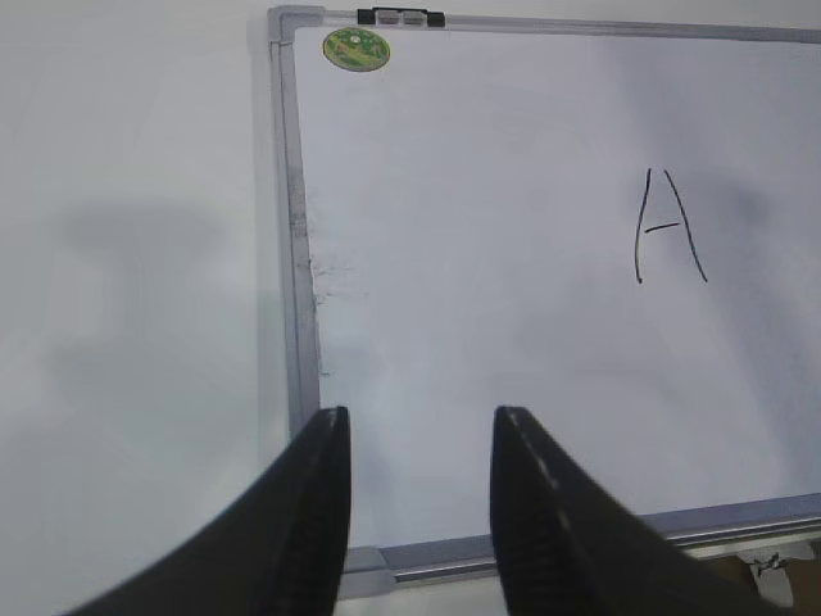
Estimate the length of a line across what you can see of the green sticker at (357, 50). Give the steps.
True size ≈ 5.3 cm
Opposite edges: (323, 50), (389, 50)
Size in pixels = 389 − 323 = 66 px
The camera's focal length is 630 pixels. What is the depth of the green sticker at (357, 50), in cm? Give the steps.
Depth = focal length × true size ÷ size in pixels = 630 × 5.3 ÷ 66 = 50.6 cm
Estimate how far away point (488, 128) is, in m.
0.485
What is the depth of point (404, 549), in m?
0.311
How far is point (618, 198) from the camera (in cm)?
46.5
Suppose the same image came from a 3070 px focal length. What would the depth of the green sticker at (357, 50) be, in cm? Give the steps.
Depth = focal length × true size ÷ size in pixels = 3070 × 5.3 ÷ 66 = 246.5 cm
